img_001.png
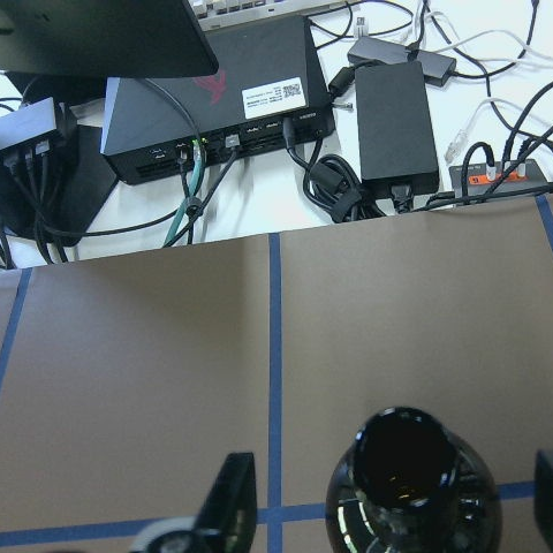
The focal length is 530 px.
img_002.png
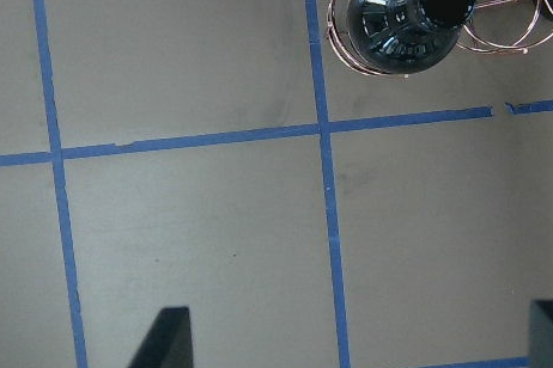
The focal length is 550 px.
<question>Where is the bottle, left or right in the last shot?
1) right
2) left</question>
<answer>1</answer>
